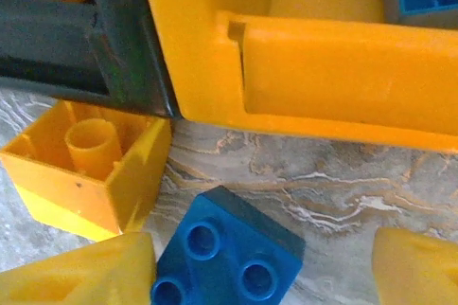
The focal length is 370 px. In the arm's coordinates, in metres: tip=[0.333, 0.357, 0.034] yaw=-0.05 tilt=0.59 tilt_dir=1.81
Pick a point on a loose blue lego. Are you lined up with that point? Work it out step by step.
Loose blue lego: pixel (226, 267)
Where the gripper would land: (264, 248)
Gap right in the image: about -0.009 m
Gap up in the image: about -0.003 m
Image right, in the arm's axes = (cos(yaw), sin(yaw)) = (cos(-0.05), sin(-0.05)) = (0.999, -0.050)
Image up, in the arm's axes = (-sin(yaw), cos(yaw)) = (0.050, 0.999)
Move = gap right * image right + gap up * image up = -0.009 * (0.999, -0.050) + (-0.003) * (0.050, 0.999) = (-0.009, -0.003) m
Goal = tip + move = (0.333, 0.357) + (-0.009, -0.003) = (0.324, 0.354) m
Distance to move = sqrt((-0.009)^2 + (-0.003)^2) = 0.009 m
Lined up (within 0.02 m)? 0.009 < 0.02, so yes
